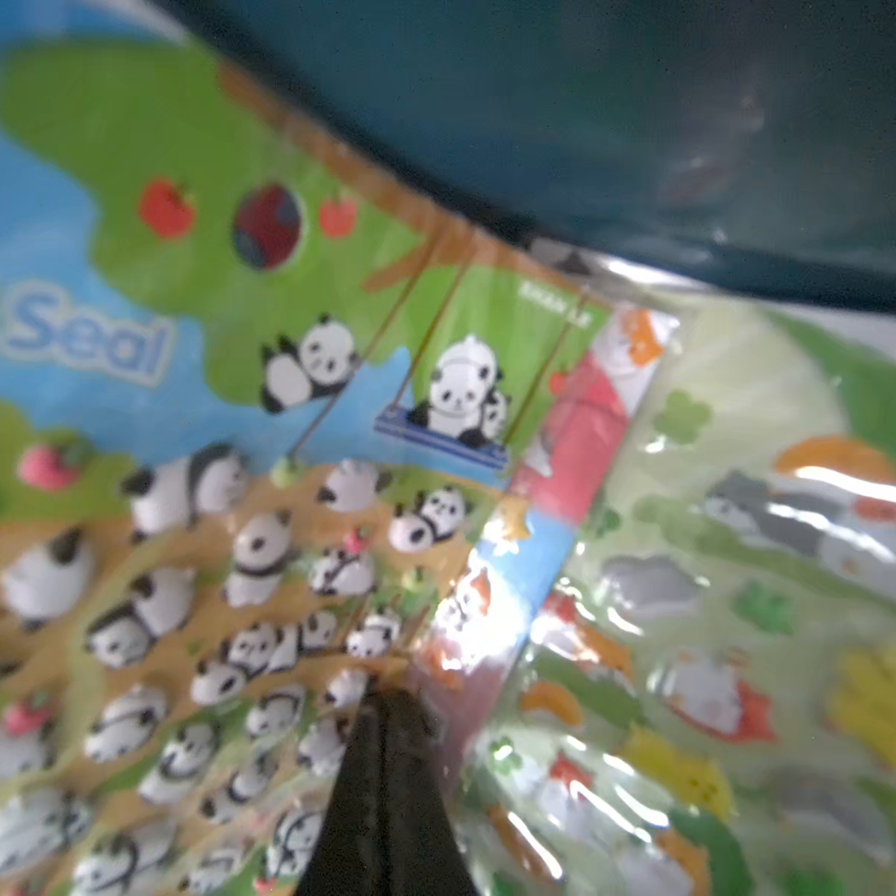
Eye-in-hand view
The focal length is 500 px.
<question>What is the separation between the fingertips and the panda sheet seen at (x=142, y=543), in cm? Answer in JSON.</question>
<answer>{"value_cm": 5.9}</answer>
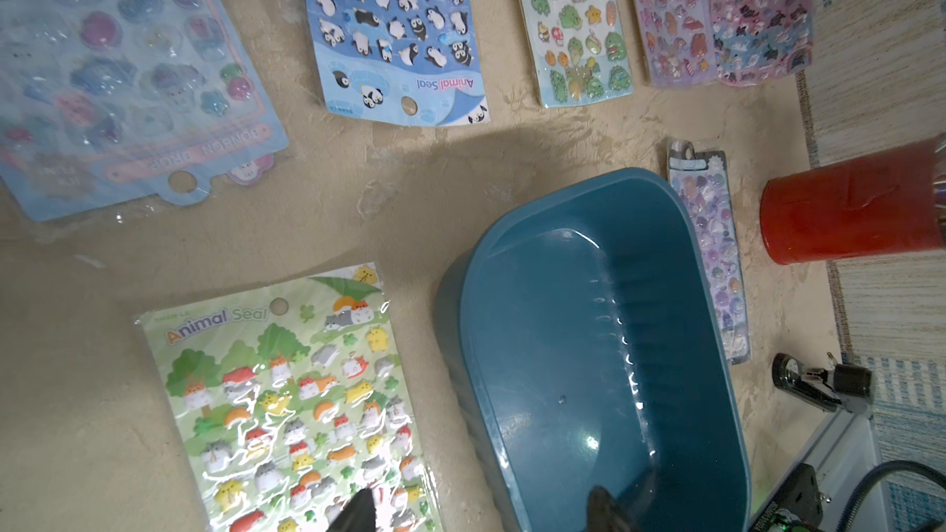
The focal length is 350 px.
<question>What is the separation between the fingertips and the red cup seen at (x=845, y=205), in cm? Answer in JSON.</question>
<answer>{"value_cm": 41.3}</answer>
